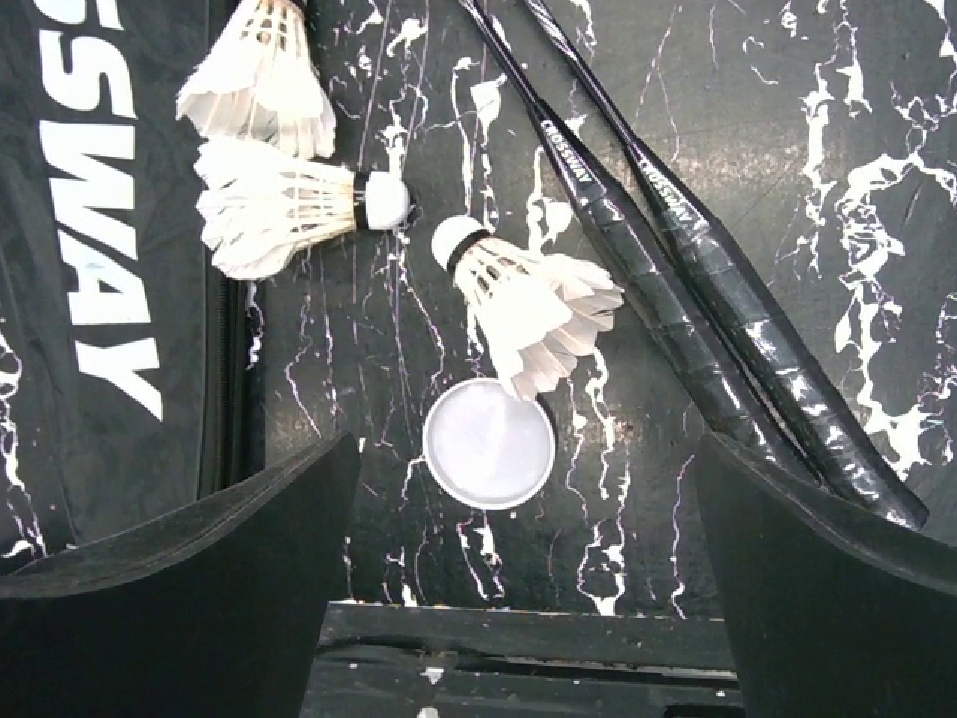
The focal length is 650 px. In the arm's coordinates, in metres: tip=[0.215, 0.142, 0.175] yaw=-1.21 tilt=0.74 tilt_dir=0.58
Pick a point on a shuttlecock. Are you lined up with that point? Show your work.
Shuttlecock: at (542, 298)
Where the gripper would land if it went straight down: (594, 361)
Offset right in the picture ≈ -0.015 m
Offset up in the picture ≈ 0.030 m
Picture right, in the arm's axes = (cos(yaw), sin(yaw)) = (cos(-1.21), sin(-1.21)) = (0.353, -0.936)
Picture up, in the arm's axes = (-sin(yaw), cos(yaw)) = (0.936, 0.353)
Move = offset right × picture right + offset up × picture up = -0.015 × (0.353, -0.936) + 0.030 × (0.936, 0.353) = (0.023, 0.025) m
Goal = tip + move = (0.215, 0.142) + (0.023, 0.025) = (0.238, 0.167) m
Length of the move = √(0.023² + 0.025²) = 0.034 m
Lined up (within 0.02 m)? 0.034 ≥ 0.02, so no
